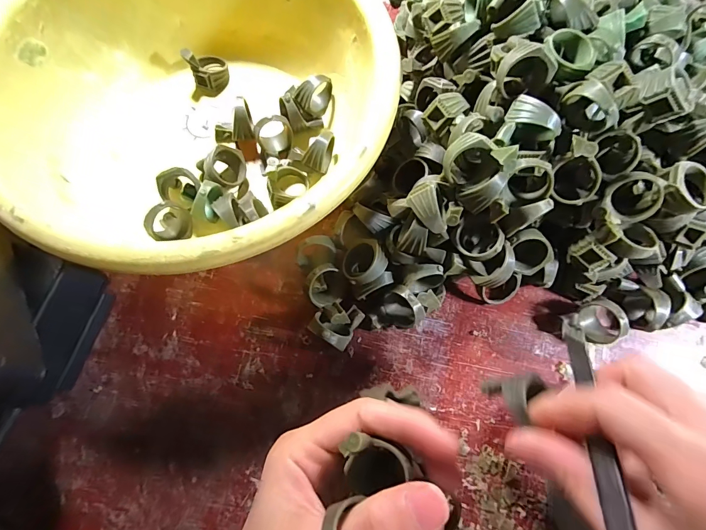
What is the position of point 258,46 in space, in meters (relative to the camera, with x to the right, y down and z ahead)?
(-0.076, -0.174, 0.290)

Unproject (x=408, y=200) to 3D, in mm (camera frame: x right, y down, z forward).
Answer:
(30, -34, 194)

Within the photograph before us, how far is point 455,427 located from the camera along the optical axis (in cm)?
21.2

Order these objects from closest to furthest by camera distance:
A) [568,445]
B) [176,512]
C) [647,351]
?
[568,445]
[176,512]
[647,351]

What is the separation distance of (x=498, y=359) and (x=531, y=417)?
0.241 feet

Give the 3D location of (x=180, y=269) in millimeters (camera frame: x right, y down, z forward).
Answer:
(-77, 2, 163)

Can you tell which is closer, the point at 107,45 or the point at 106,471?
the point at 106,471

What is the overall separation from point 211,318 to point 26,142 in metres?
0.148

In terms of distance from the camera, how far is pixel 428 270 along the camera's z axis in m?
0.207

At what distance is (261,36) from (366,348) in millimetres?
249

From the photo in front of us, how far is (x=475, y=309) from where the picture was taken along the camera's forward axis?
23.4 centimetres

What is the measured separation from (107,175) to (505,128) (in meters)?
0.264

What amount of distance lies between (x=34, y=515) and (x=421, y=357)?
0.748 ft

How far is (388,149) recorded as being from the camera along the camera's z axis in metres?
0.231

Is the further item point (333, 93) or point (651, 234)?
point (333, 93)

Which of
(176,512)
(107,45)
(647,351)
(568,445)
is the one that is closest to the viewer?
(568,445)

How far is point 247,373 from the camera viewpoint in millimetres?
219

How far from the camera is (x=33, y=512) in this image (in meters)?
0.194

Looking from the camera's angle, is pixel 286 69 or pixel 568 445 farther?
pixel 286 69

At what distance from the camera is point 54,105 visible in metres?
0.235

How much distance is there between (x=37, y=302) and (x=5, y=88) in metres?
0.127

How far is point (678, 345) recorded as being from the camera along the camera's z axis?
22.9 cm

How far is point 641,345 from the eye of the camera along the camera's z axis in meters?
0.228
